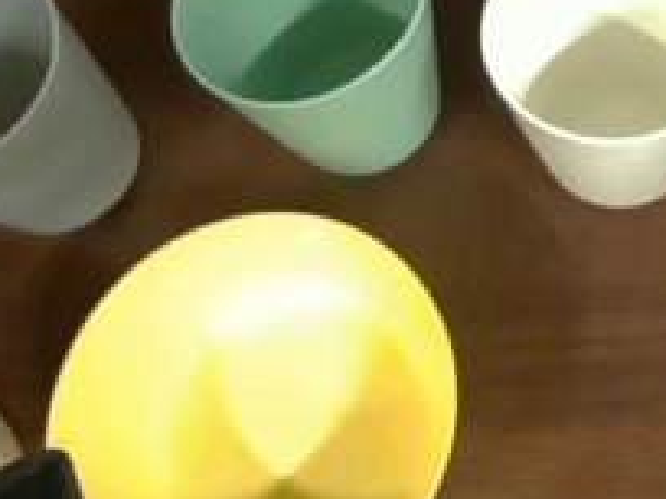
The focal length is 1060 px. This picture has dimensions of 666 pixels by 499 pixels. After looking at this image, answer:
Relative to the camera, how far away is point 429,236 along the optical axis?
14.97 inches

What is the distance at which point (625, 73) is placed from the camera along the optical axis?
364mm

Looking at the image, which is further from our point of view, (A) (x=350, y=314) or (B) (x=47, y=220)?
(B) (x=47, y=220)

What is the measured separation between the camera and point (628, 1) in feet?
1.114

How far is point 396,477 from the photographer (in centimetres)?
35.1

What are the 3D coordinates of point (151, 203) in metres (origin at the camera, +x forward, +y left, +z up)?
(0.414, 0.062, 0.018)

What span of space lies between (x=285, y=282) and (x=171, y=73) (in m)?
0.110

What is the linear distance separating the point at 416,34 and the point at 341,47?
0.091m

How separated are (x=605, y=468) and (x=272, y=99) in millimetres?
173

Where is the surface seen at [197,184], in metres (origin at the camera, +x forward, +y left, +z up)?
(0.411, 0.047, 0.025)

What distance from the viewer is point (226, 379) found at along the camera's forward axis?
0.378 m

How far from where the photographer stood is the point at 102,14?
1.466ft

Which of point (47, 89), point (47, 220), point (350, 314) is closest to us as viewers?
point (47, 89)

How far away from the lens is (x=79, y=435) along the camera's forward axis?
1.142 feet

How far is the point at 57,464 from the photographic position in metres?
0.102

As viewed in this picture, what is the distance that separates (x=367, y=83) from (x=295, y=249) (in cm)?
6.6

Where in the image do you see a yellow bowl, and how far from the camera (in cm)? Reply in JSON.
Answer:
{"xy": [256, 419], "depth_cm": 37.3}
